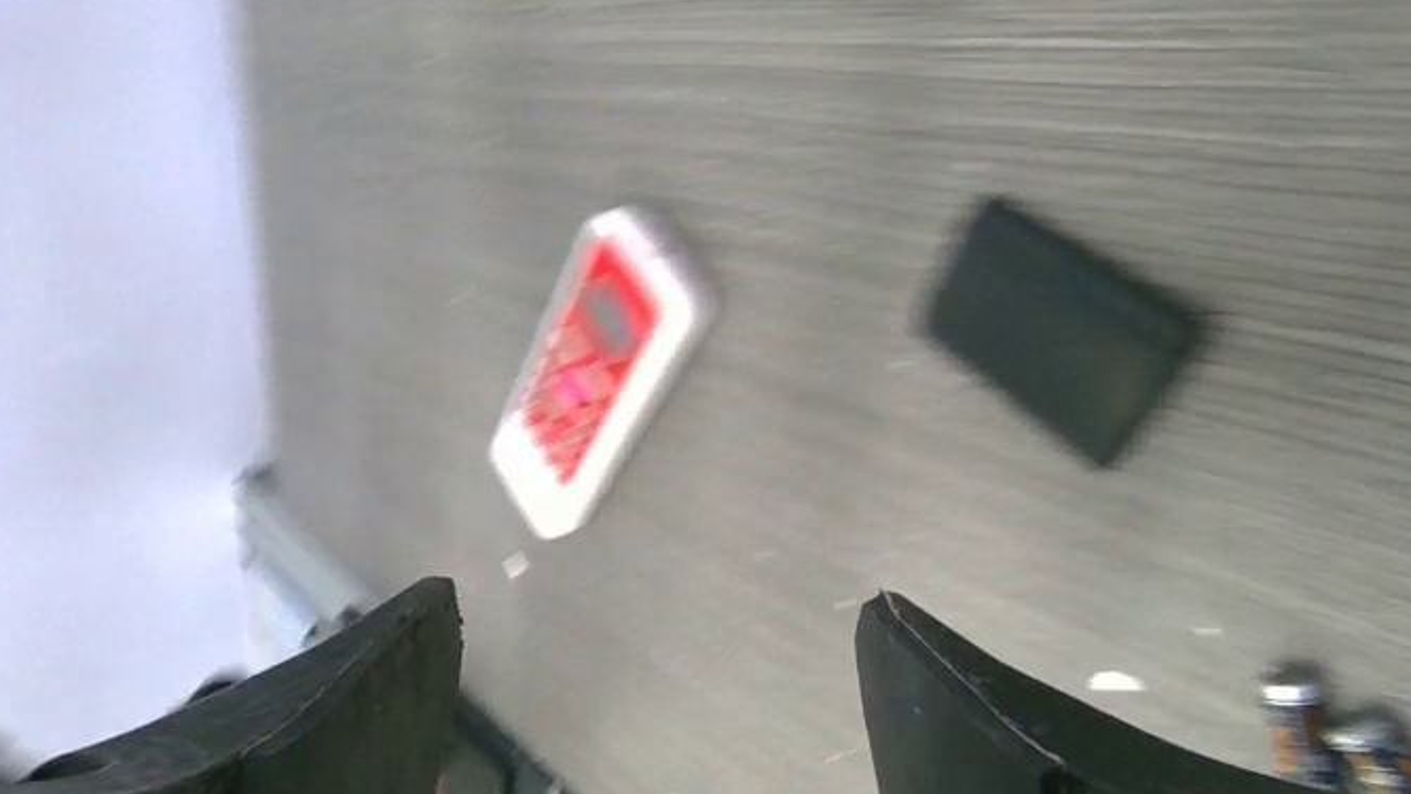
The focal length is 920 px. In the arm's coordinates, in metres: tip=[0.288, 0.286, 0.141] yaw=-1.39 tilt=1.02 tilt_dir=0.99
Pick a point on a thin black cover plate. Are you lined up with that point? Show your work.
Thin black cover plate: at (1065, 329)
Where the gripper would land, going straight down: (1040, 485)
Error right in the picture ≈ 0.008 m
Error up in the picture ≈ 0.038 m
Picture right, in the arm's axes = (cos(yaw), sin(yaw)) = (cos(-1.39), sin(-1.39)) = (0.180, -0.984)
Picture up, in the arm's axes = (-sin(yaw), cos(yaw)) = (0.984, 0.180)
Move = error right · picture right + error up · picture up = 0.008 · (0.180, -0.984) + 0.038 · (0.984, 0.180) = (0.039, -0.001) m
New position = tip + move = (0.288, 0.286) + (0.039, -0.001) = (0.327, 0.285) m
Distance to move = √(0.039² + (-0.001)²) = 0.039 m
Lined up (within 0.02 m)? 0.039 ≥ 0.02, so no
